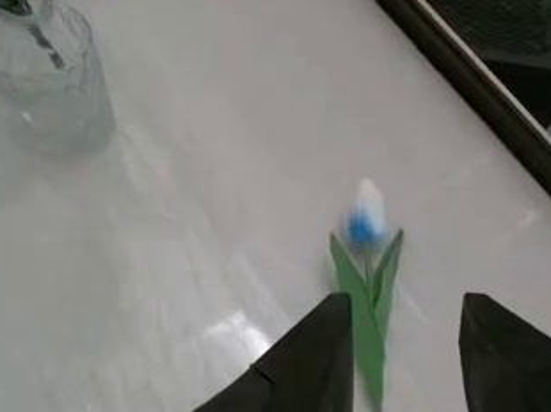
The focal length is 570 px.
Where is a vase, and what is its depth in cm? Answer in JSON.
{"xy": [36, 50], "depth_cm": 32.3}
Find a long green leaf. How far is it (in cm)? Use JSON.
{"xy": [365, 327], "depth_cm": 37.0}
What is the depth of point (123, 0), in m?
0.474
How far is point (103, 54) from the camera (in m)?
0.442
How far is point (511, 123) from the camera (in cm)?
48.1
